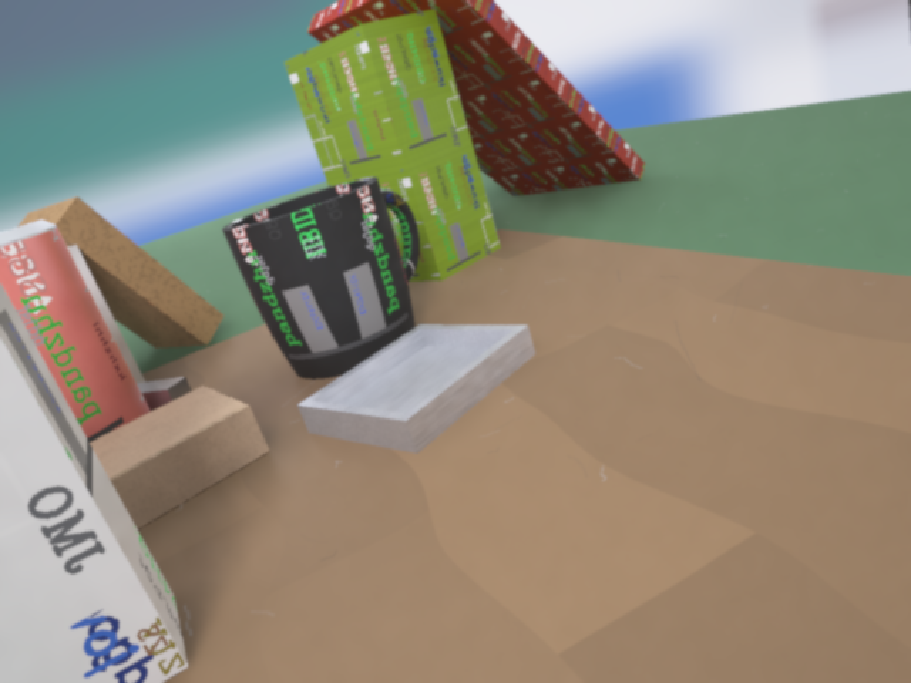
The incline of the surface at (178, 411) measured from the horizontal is 0°.
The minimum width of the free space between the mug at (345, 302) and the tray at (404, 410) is 1.5 centimetres.
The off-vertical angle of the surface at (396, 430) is 0°.
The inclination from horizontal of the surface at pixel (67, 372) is 90°.
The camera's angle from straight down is 70°.
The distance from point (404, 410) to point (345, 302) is 7.7 centimetres.
